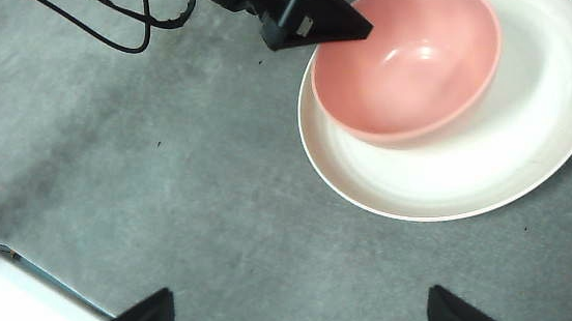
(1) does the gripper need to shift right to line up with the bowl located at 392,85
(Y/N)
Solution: Y.
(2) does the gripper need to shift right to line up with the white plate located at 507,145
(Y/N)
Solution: Y.
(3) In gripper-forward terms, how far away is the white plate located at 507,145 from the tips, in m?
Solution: Approximately 0.196 m.
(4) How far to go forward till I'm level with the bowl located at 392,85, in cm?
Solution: Approximately 26.5 cm.
